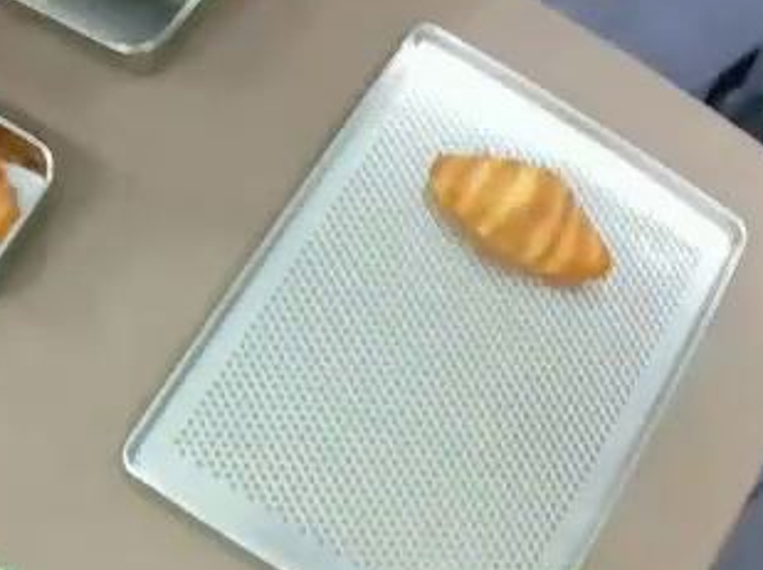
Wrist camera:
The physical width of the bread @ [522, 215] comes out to 71 mm.
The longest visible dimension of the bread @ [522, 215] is 135 mm.
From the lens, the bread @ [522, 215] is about 593 mm away.
